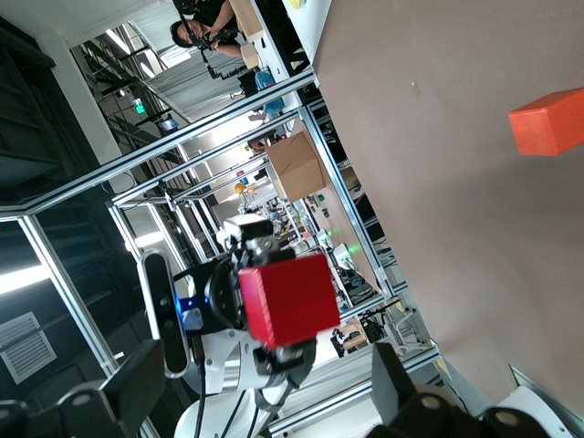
Pushing a blind up over this picture from the bottom, which disappears first: the orange cube at pixel <548, 125> or the red block at pixel <288, 296>?
The red block

Using clock directions with 12 straight ahead, is the orange cube at pixel <548, 125> nearer 3 o'clock or 9 o'clock for someone in front of the camera facing it?
9 o'clock

Suppose you skip the orange cube at pixel <548, 125> except when it is nearer the camera than the red block at pixel <288, 296>. Do you skip the orange cube at pixel <548, 125>?
Yes

Suppose someone rolled the red block at pixel <288, 296> directly at the orange cube at pixel <548, 125>. Would it head toward the right or left of the photo?
Right

If two balls were rolled at equal speed straight from the camera, one to the orange cube at pixel <548, 125> and one to the red block at pixel <288, 296>, which object would be hit first, the red block at pixel <288, 296> or the orange cube at pixel <548, 125>?
The red block

